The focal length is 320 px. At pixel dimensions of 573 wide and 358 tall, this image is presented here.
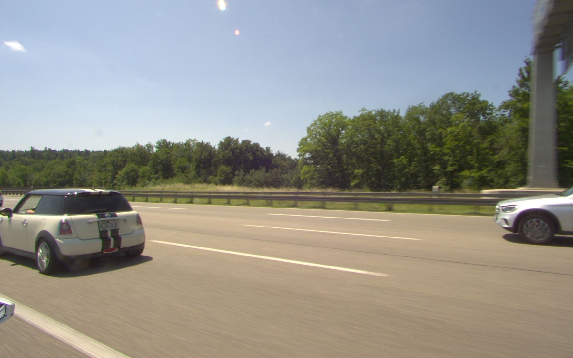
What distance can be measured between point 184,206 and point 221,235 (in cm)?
1328

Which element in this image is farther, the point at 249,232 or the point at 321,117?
the point at 321,117

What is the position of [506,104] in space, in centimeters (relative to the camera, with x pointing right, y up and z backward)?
(3009, 983, -4256)

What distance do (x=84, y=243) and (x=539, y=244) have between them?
9.69m

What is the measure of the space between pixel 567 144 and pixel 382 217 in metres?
41.0

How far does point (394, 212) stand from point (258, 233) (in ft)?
30.5

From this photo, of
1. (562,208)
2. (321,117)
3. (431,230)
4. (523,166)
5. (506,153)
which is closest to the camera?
(562,208)

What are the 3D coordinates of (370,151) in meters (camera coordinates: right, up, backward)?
(14.72, 4.64, -55.28)

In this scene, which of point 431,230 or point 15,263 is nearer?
point 15,263

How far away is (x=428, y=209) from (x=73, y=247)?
16154mm

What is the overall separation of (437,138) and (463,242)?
46.8 metres

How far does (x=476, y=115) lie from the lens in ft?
161

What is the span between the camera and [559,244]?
719cm

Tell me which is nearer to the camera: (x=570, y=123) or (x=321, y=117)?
(x=570, y=123)

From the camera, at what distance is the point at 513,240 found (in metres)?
8.10

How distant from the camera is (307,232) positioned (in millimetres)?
9836

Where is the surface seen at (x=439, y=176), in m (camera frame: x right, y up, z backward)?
(28.19, 0.44, -57.61)

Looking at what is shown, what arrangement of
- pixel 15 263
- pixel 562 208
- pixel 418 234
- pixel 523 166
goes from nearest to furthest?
1. pixel 15 263
2. pixel 562 208
3. pixel 418 234
4. pixel 523 166

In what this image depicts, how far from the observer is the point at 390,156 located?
52627 mm

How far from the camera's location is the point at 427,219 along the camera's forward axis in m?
13.0

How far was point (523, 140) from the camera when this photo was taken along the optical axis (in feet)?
134

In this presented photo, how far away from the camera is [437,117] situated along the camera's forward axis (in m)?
51.0

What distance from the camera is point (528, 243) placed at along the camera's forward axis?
7.78m
